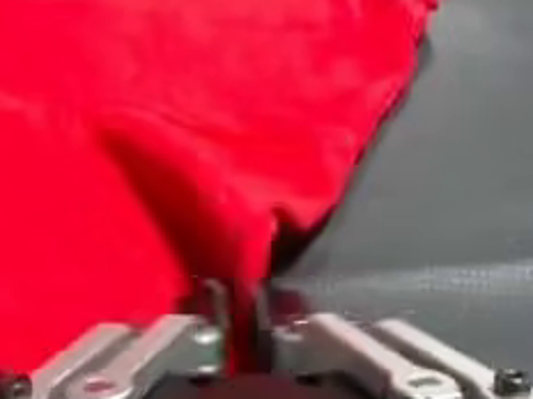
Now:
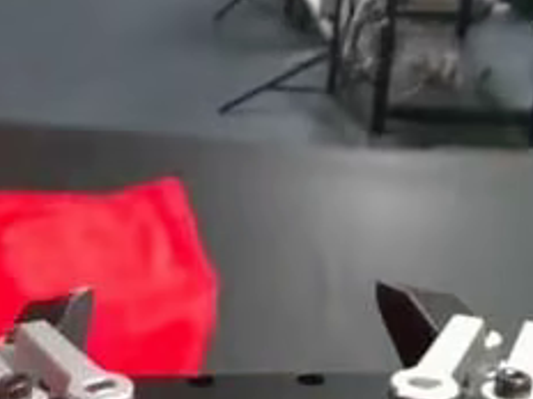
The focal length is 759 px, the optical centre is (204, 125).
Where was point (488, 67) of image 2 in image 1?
out of view
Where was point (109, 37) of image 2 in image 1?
out of view
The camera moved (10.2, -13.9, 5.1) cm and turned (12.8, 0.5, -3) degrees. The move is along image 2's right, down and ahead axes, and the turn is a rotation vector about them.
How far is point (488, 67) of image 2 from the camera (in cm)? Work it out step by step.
Same point in image 1: out of view, so can't triangulate
Depth by eye ~ 299.0 cm
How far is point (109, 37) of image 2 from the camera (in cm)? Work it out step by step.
Same point in image 1: out of view, so can't triangulate
Depth by eye ~ 327.5 cm
